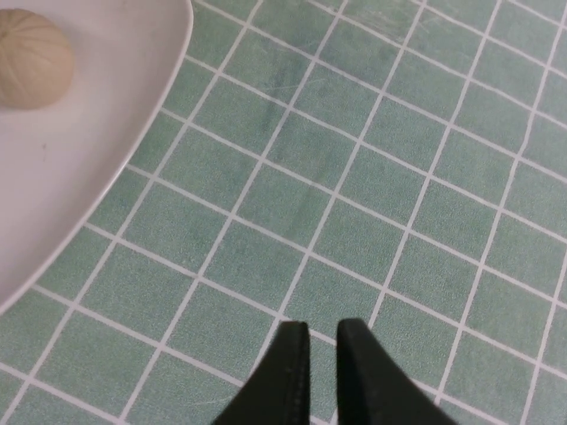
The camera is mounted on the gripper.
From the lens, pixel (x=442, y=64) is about 36.7 centimetres away.
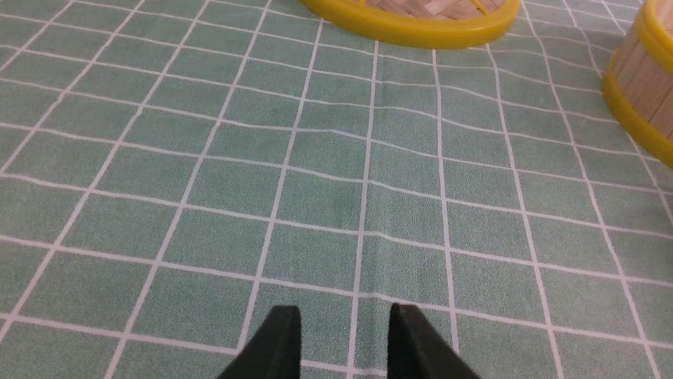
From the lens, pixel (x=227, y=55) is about 38.0 centimetres away.
